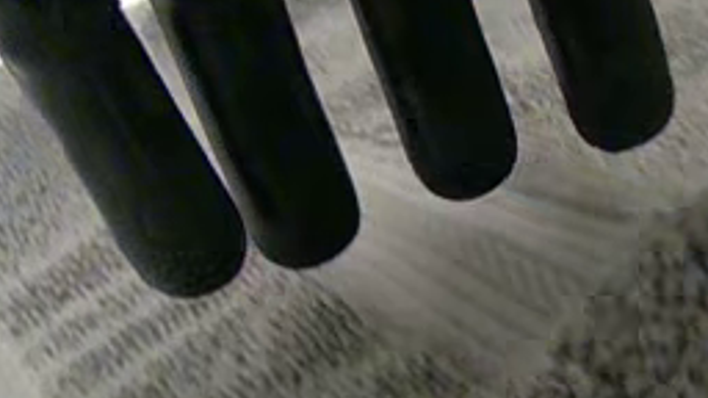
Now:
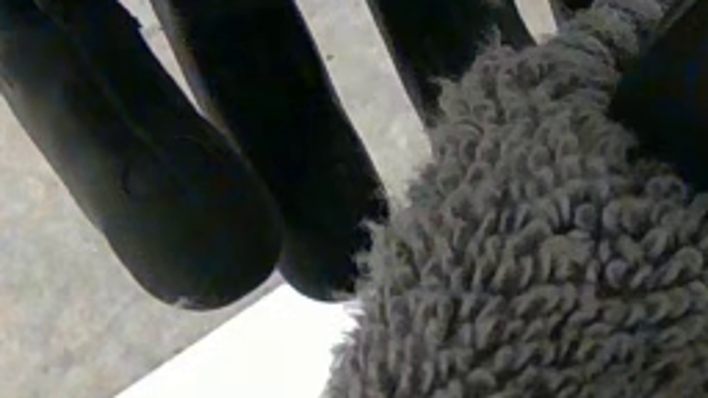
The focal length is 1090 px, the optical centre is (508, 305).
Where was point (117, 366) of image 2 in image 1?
out of view
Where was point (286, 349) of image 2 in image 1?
out of view
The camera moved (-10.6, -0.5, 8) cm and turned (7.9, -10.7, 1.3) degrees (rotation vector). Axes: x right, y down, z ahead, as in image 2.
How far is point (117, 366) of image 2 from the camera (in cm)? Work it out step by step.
In image 1: out of view, so can't triangulate
Depth: about 55.4 cm
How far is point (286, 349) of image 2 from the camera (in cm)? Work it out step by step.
In image 1: out of view, so can't triangulate
Depth: about 49.6 cm
